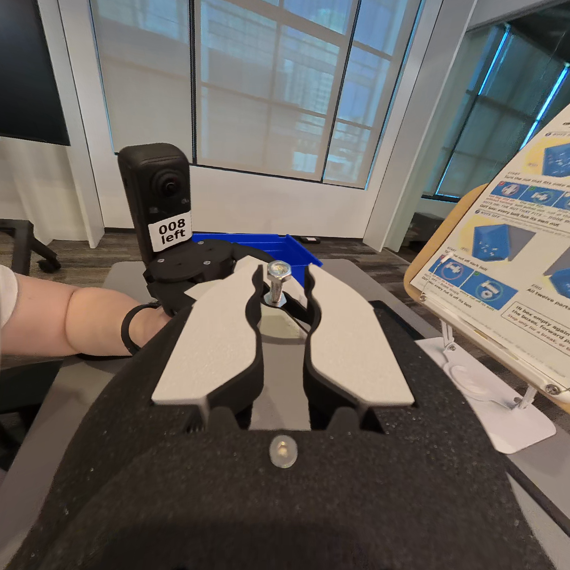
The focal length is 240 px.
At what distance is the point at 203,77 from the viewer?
2.22 meters

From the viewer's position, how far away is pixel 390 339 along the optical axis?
8.0 centimetres

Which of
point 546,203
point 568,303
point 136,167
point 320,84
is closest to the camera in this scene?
point 136,167

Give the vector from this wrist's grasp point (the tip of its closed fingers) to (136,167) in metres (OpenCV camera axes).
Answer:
(-0.095, -0.066, 0.011)

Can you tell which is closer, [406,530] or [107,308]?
[406,530]

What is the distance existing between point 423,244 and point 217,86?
3.47 m

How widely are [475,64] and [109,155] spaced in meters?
3.93

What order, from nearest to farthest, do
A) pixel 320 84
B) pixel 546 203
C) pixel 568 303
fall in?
pixel 568 303
pixel 546 203
pixel 320 84

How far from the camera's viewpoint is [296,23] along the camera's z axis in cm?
227.2

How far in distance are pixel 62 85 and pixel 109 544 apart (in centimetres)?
271.5

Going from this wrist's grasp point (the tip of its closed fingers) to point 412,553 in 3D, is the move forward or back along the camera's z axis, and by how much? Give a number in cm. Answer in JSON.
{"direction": "back", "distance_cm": 10.6}

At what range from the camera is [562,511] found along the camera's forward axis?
0.30 m

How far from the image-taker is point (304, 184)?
3014mm

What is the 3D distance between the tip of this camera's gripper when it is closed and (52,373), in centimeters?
55.6

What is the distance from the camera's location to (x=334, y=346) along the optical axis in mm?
78

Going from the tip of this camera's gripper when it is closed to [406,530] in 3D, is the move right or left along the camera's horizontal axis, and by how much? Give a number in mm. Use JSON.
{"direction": "right", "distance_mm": 21}

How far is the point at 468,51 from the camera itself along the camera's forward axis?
2.56 metres

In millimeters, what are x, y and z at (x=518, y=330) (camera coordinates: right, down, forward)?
(320, 63, 327)

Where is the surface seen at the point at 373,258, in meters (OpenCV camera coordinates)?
(1.187, -0.358, 3.226)

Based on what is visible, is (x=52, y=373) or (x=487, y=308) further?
(x=52, y=373)

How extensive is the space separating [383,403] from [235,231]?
121.67 inches

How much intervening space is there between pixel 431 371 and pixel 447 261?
0.44 meters

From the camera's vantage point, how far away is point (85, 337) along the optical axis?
0.33m

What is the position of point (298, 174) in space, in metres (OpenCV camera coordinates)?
(0.173, -1.383, 2.999)

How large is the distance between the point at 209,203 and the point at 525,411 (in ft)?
9.45

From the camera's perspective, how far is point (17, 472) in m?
0.25
